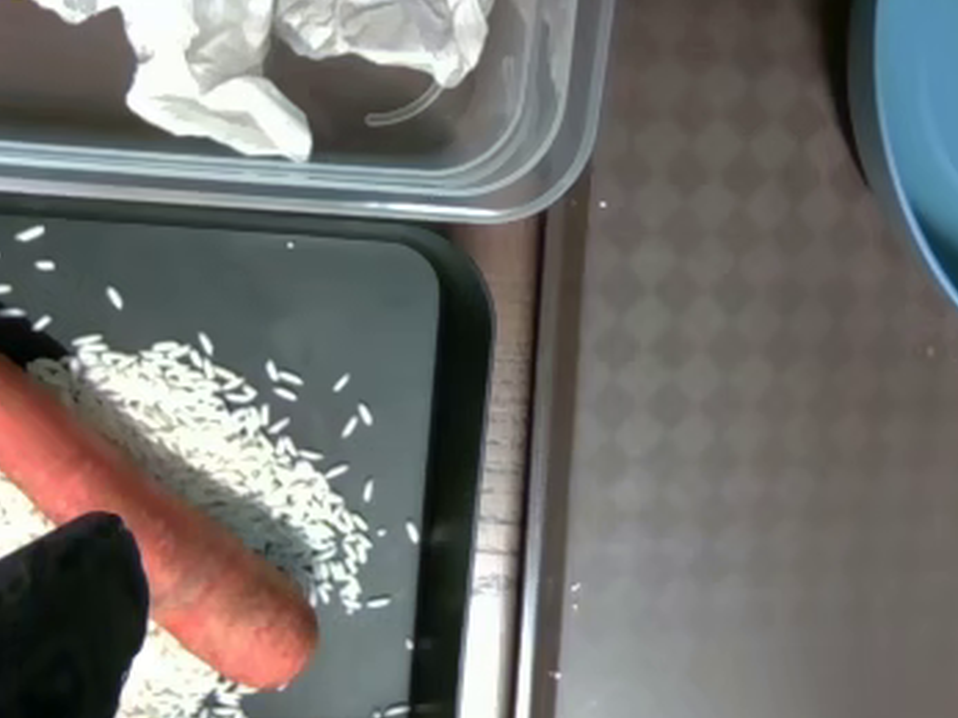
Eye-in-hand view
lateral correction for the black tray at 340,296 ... Left.
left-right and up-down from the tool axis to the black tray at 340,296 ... Left by 60 mm / down by 51 mm.
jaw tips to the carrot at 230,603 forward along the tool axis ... 91 mm.
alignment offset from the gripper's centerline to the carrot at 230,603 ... Left by 82 mm / down by 109 mm.
